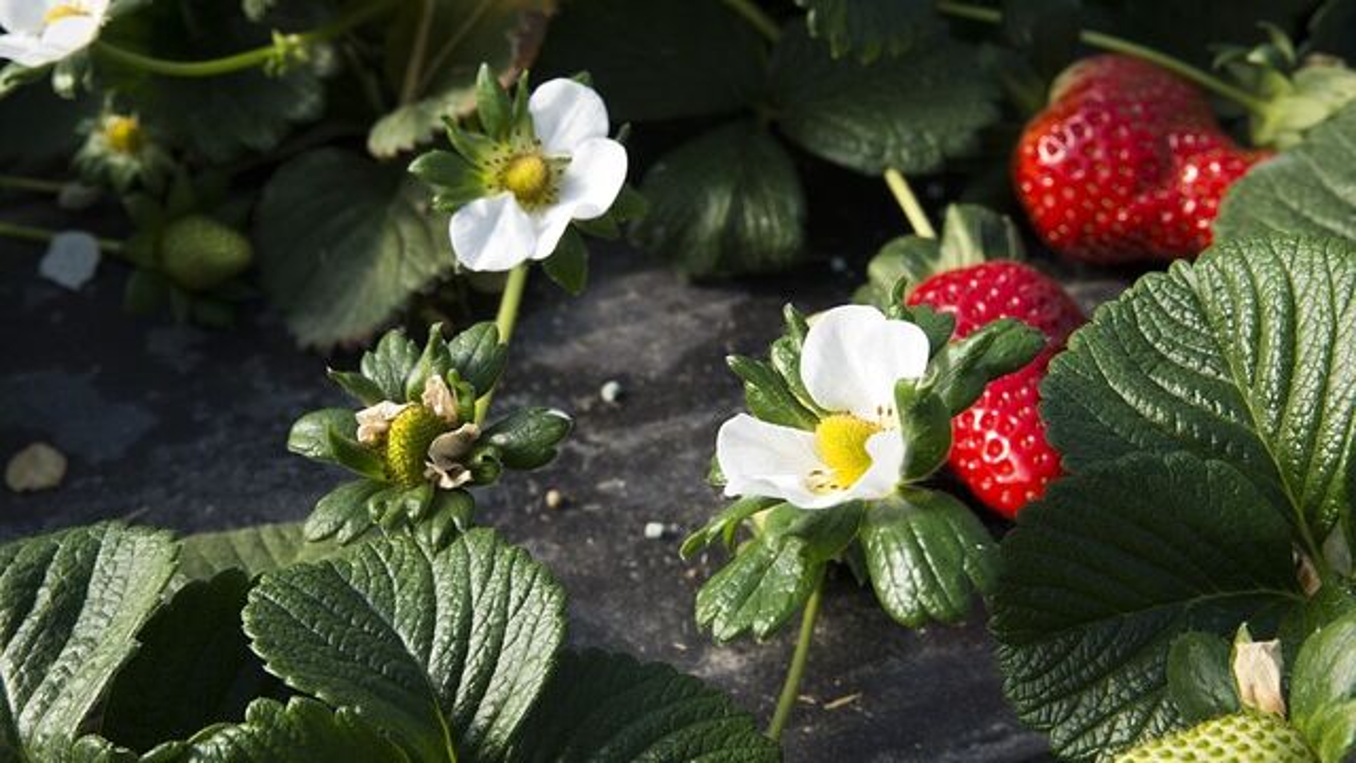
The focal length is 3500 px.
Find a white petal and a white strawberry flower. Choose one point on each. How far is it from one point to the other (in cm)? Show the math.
White petal: pixel (861, 359), depth ≈ 48.6 cm
White strawberry flower: pixel (850, 424), depth ≈ 48.7 cm
Gap across the image ≈ 0.9 cm
Depth gap = 48.7 − 48.6 = 0.1 cm
Distance = √(gap across the image² + depth gap²) = √(0.9² + 0.1²) = 0.9 cm
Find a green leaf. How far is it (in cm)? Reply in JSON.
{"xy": [882, 104], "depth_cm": 62.4}
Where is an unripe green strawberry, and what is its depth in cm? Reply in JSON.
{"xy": [204, 253], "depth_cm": 60.6}
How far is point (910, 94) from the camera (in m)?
0.624
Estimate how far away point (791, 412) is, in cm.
49.3
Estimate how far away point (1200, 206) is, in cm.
60.3
